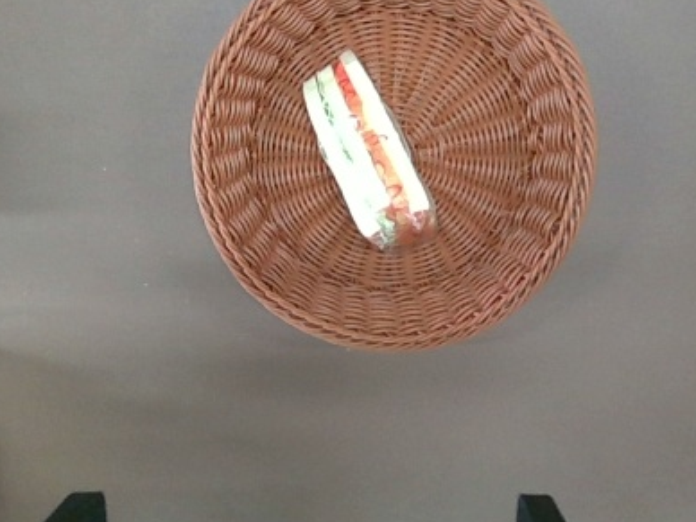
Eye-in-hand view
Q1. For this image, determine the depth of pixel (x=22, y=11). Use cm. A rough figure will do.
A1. 55 cm

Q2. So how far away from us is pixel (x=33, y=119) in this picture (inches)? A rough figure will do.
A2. 22 in

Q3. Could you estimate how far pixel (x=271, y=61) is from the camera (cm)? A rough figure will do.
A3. 53 cm

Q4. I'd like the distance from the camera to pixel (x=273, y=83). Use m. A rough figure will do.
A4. 0.54 m

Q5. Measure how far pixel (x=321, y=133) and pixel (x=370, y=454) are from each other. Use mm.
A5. 293 mm

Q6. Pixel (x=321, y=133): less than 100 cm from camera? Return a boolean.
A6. true

